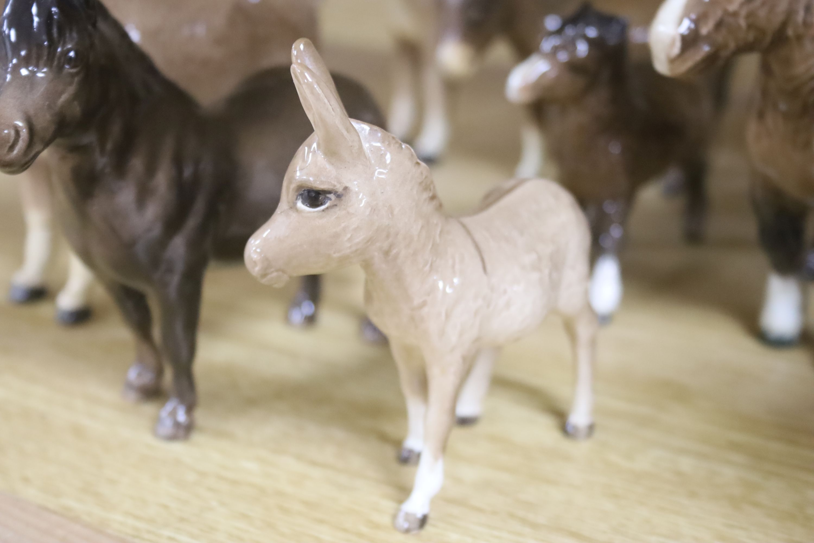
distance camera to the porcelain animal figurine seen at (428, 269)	295 mm
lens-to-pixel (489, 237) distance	309 mm
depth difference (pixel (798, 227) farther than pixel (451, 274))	82 mm
